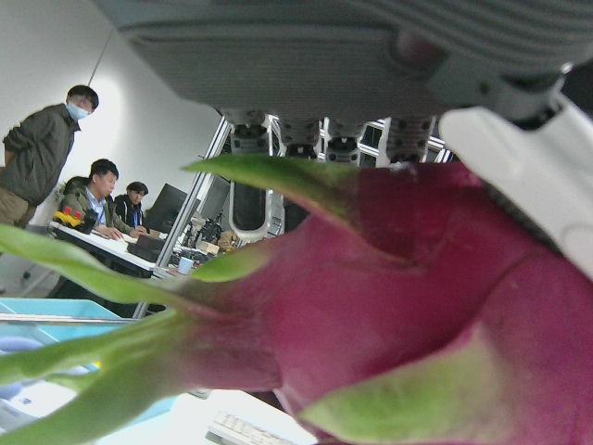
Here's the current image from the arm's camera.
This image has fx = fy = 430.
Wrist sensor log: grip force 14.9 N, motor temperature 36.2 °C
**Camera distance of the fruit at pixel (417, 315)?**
The camera is 0.092 m from the fruit at pixel (417, 315).

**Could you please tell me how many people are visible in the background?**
Three people

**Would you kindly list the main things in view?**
Dragon fruit, robotic gripper, people, desk, monitor, keyboard, blue container

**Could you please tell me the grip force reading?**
The grip force reading is 14.9 N.

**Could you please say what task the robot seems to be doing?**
Grasping or holding a dragon fruit

